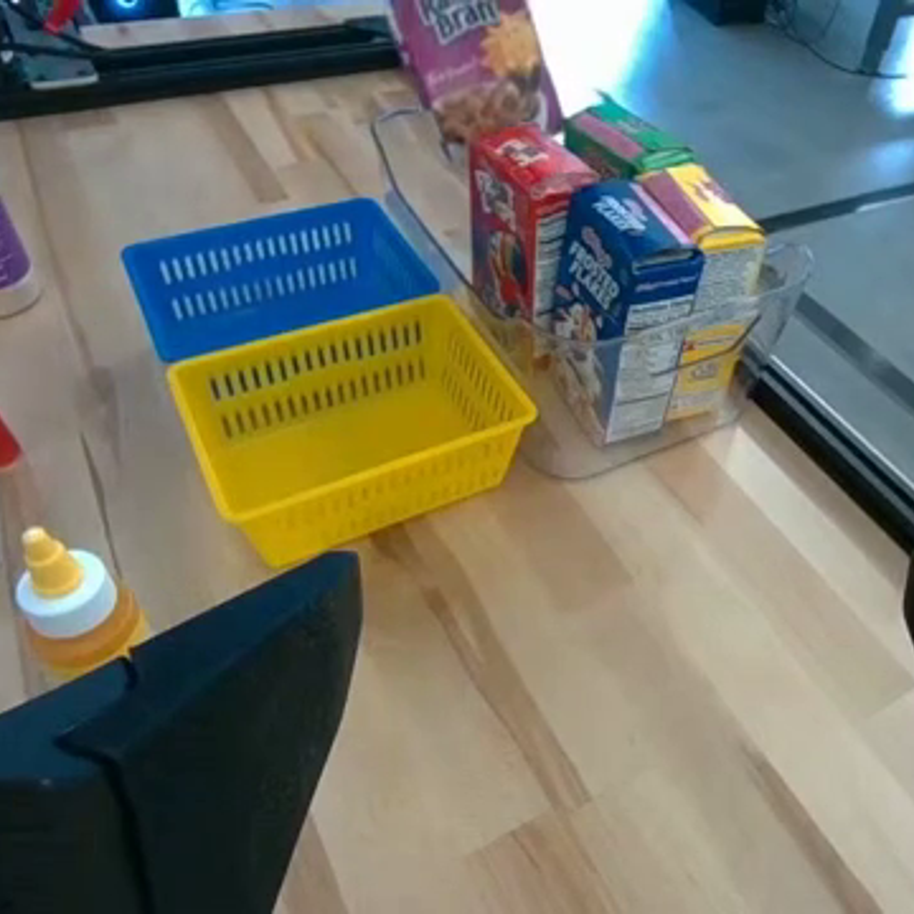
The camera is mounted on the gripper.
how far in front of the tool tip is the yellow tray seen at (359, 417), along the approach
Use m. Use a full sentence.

The forward offset of the yellow tray seen at (359, 417) from the gripper's fingertips along the gripper's axis is 0.349 m.

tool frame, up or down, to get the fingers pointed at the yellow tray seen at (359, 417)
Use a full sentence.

For pointing at the yellow tray seen at (359, 417), the required vertical shift in the gripper's frame is down.

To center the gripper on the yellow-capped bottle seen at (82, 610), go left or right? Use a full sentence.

The yellow-capped bottle seen at (82, 610) is positioned to the gripper's left.

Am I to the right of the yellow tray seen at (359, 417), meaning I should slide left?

yep

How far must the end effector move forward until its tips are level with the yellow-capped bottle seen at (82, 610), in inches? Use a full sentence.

The approach depth from the fingertips to the yellow-capped bottle seen at (82, 610) is about 5.5 in.

